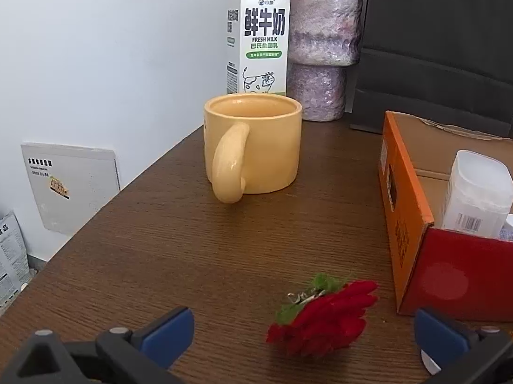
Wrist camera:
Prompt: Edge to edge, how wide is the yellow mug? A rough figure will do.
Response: Around 9 cm.

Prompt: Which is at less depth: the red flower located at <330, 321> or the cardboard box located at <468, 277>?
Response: The red flower.

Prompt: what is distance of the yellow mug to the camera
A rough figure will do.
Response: Around 29 cm.

